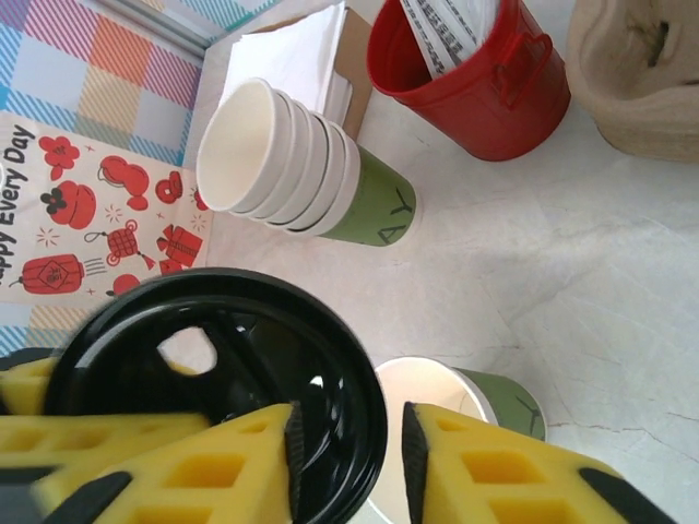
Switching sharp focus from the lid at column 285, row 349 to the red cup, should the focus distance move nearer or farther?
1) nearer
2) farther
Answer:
2) farther
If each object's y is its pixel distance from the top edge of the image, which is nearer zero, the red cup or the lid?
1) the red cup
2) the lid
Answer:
1) the red cup
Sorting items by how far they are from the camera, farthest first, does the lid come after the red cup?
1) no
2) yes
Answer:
2) yes
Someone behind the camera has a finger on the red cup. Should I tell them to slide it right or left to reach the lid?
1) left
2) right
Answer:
1) left
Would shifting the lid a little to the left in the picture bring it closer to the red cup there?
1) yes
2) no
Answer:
2) no
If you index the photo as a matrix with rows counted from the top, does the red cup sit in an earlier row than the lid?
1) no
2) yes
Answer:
2) yes
